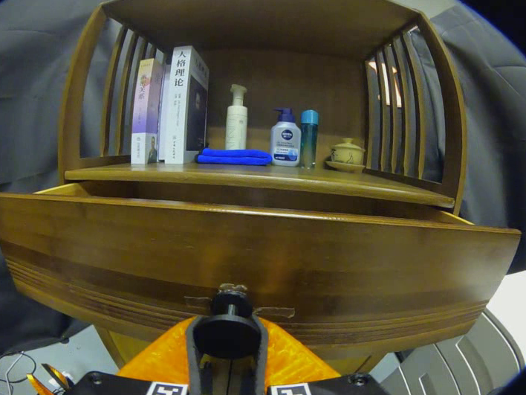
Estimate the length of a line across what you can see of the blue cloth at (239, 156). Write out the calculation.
Physical span ~ 12.8 cm
Endpoints: (198, 155), (270, 158)
Apparent span = sqrt((270 - 198)**2 + (158 - 155)**2) = 72 px
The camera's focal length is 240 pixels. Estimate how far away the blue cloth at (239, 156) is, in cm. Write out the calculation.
Depth = focal length * physical span / apparent span = 240 * 12.8 / 72 = 42.7 cm
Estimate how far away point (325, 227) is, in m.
0.129
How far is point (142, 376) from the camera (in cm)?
7.6
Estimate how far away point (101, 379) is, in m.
0.062
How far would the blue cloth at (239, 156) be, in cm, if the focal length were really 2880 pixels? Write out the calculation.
Depth = focal length * physical span / apparent span = 2880 * 12.8 / 72 = 512.0 cm
